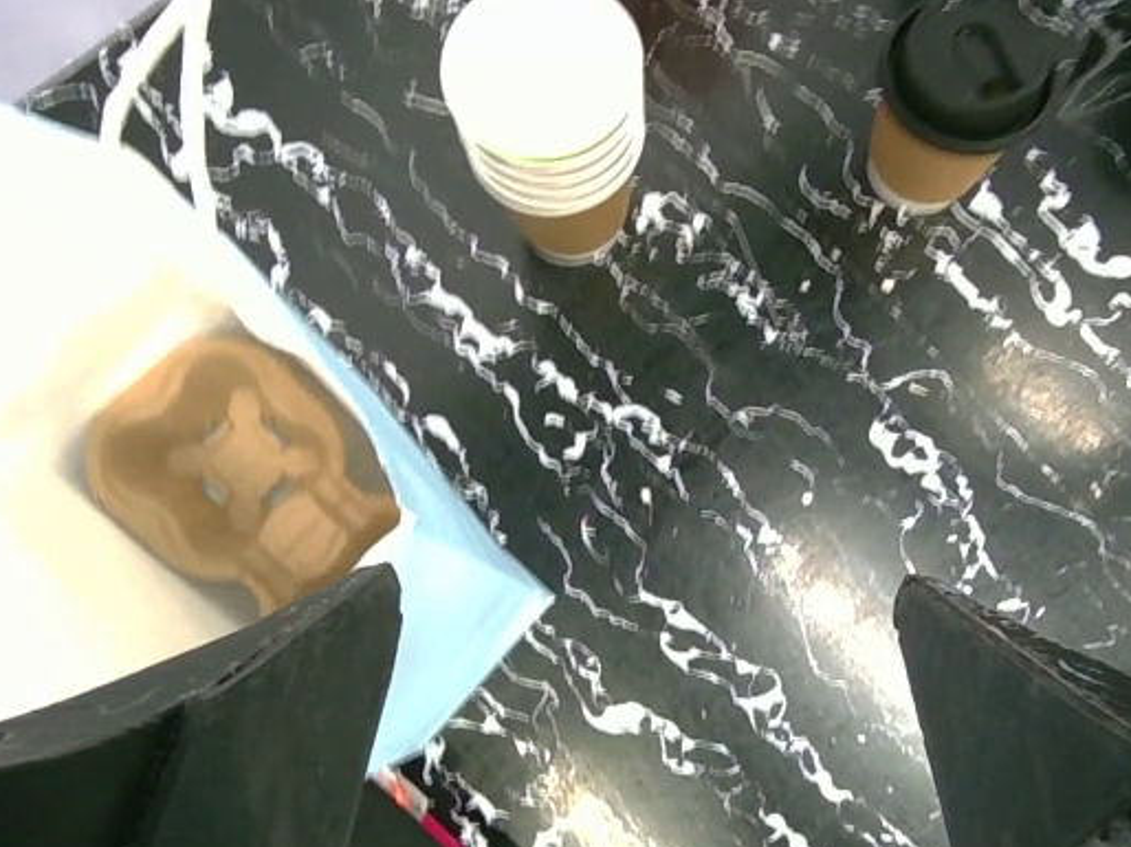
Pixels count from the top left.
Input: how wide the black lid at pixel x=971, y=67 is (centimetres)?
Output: 7.7 centimetres
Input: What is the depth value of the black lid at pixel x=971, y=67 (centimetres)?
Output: 41.7 centimetres
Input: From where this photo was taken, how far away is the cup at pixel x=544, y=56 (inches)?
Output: 14.8 inches
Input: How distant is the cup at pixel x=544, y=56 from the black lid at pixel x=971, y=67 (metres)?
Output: 0.208 metres
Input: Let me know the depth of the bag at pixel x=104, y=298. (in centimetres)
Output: 35.2 centimetres
